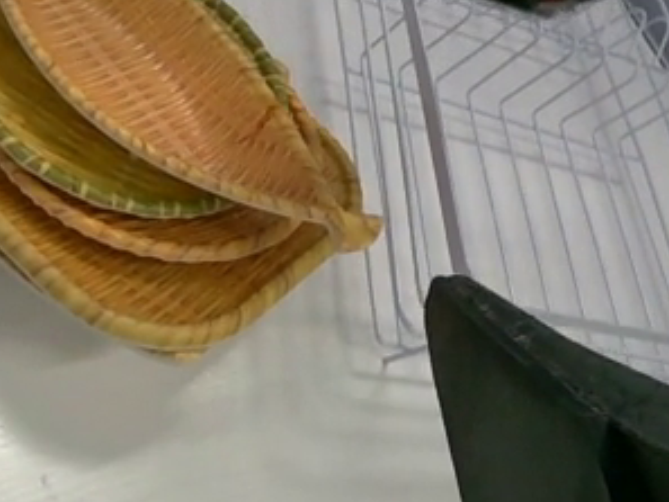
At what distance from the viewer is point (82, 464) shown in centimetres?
39.0

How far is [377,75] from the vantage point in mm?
630

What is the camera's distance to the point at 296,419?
0.463 meters

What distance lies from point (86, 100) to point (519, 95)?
417mm

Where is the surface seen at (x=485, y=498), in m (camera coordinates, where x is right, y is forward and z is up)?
(0.020, 0.123, -0.033)

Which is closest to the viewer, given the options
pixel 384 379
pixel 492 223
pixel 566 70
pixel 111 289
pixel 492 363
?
pixel 492 363

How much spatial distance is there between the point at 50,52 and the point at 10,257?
102mm

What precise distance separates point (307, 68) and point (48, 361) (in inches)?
11.18

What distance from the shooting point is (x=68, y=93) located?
382mm

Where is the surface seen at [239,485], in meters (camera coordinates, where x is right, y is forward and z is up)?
(-0.046, 0.429, -0.112)

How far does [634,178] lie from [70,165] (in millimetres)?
511

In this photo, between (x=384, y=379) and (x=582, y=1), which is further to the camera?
(x=384, y=379)

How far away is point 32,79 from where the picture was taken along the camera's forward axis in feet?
1.292

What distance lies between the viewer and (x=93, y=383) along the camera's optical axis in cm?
41.0

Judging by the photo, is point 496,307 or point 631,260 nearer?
point 496,307

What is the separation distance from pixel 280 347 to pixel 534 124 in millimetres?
328

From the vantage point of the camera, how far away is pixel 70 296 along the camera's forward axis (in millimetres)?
354

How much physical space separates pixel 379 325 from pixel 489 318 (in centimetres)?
40.2

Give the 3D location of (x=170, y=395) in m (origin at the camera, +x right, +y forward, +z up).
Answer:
(-0.081, 0.429, -0.070)

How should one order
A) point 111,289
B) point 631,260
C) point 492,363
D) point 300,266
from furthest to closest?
point 631,260 → point 300,266 → point 111,289 → point 492,363

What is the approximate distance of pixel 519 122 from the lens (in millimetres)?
694

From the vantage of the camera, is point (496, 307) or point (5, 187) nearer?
point (496, 307)

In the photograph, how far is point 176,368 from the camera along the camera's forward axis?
0.439 m
